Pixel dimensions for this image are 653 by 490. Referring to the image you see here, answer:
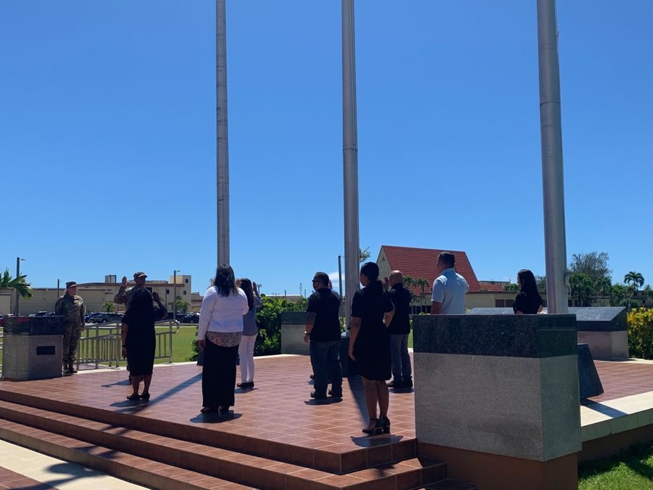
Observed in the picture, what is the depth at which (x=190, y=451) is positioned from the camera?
6488mm

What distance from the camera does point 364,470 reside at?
219 inches

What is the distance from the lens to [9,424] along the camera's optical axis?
930cm

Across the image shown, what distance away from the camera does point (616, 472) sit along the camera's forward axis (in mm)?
6500

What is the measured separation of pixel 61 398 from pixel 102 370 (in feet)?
14.6

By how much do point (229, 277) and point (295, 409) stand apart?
6.09 ft

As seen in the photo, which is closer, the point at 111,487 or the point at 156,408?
the point at 111,487

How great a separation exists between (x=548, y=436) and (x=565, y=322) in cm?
99

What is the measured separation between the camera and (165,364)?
15273mm

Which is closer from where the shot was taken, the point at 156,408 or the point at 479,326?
the point at 479,326

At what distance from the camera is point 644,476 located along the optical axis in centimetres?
644

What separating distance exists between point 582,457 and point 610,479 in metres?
0.39

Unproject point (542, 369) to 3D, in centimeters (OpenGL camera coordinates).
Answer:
(180, -104, -531)

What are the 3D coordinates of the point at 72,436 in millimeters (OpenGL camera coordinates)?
(-3270, -2462, -8203)

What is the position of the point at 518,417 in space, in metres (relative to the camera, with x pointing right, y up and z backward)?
(1.62, -1.46, -5.39)

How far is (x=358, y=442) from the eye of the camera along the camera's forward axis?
5.96 metres

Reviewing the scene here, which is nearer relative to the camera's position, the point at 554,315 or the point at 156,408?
the point at 554,315

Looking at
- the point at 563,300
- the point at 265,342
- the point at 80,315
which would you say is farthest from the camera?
the point at 265,342

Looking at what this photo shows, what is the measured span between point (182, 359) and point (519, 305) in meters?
13.8

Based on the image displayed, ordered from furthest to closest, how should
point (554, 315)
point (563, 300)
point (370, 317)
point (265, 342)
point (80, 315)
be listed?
point (265, 342) > point (80, 315) > point (563, 300) > point (370, 317) > point (554, 315)

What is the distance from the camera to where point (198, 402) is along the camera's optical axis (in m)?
8.89

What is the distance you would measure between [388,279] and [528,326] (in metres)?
4.40

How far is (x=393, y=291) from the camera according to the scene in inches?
368
